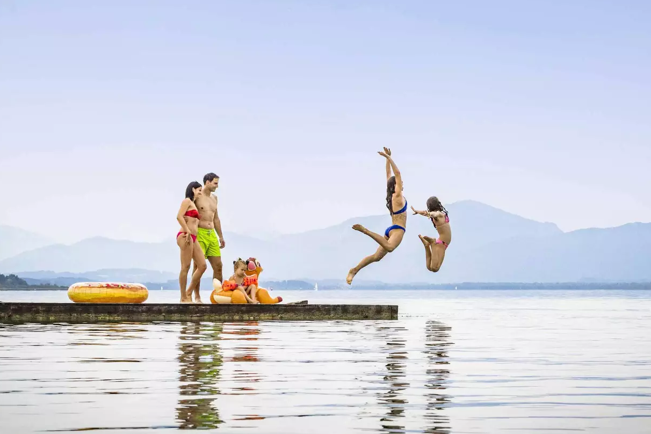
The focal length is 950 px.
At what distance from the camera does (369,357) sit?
1116cm

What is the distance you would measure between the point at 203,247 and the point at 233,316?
1752 mm

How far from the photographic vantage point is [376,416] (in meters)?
6.30

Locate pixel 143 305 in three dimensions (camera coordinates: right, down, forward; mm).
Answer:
(-3930, 1922, 20668)

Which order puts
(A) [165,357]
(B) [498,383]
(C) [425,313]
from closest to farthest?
(B) [498,383] < (A) [165,357] < (C) [425,313]

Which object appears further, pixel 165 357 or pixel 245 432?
pixel 165 357

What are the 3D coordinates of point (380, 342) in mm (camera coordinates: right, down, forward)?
(797, 1834, 13949)

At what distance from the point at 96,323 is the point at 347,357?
410 inches

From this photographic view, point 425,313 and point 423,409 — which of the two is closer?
point 423,409

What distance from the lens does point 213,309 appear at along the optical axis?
20.4 metres

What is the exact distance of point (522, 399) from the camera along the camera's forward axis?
291 inches

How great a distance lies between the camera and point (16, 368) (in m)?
9.80

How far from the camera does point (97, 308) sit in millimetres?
20696

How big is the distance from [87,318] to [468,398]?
14.6 m

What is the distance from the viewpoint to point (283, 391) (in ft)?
25.5

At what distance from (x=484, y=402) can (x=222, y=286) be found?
14825 mm

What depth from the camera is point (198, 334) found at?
622 inches

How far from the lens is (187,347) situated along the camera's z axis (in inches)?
495

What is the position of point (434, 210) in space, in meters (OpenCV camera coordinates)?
(2.53, -0.15, 22.05)

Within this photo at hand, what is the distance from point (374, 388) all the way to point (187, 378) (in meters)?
1.82

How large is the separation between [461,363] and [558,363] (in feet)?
4.26

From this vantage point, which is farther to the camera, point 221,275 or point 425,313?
point 425,313

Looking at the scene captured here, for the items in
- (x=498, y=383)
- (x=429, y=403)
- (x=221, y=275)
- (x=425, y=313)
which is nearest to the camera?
(x=429, y=403)
